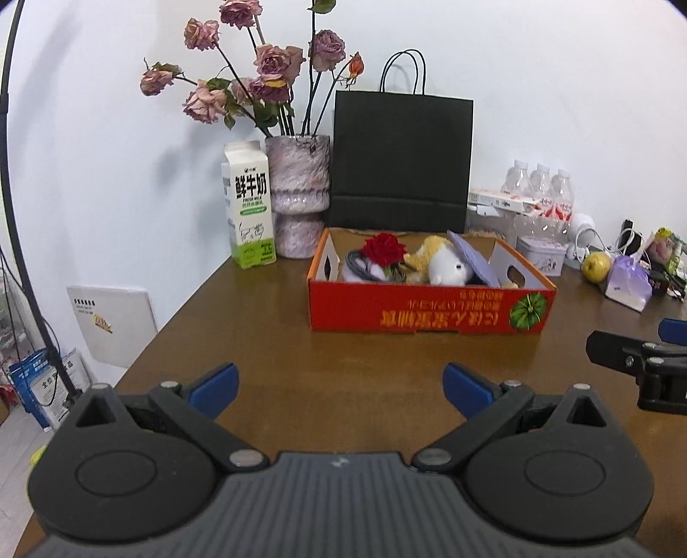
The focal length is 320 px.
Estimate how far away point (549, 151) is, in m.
0.58
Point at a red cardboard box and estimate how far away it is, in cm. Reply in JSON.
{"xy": [430, 311], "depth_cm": 37.6}
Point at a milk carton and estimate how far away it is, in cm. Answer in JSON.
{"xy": [248, 206], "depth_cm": 54.3}
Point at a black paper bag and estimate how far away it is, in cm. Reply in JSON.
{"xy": [402, 163], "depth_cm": 53.7}
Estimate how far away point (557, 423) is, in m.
0.07
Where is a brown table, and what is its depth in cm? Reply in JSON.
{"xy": [326, 365], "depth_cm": 34.2}
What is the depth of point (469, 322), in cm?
38.0
